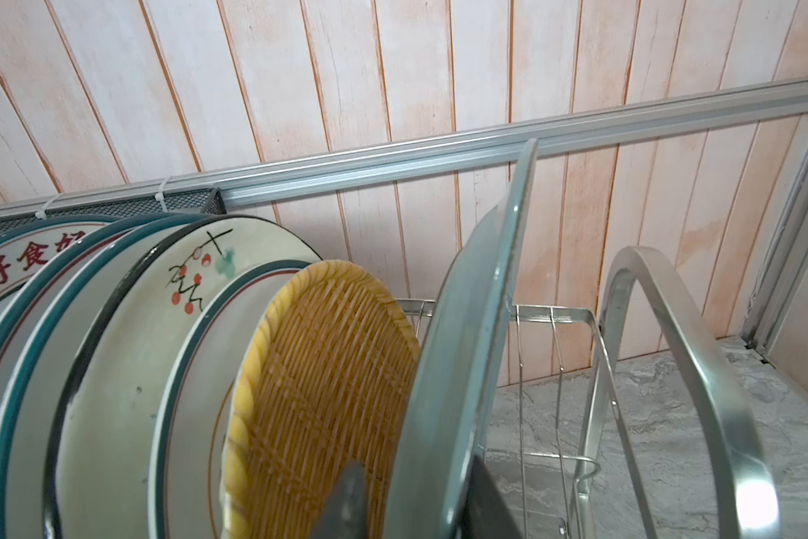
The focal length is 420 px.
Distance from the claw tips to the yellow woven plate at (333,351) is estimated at 12.5 centimetres.
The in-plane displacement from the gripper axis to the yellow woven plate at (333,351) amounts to 3.7 centimetres left and 5.5 centimetres down.
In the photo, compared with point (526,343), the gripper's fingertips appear lower.
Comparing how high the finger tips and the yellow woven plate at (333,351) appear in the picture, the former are lower.
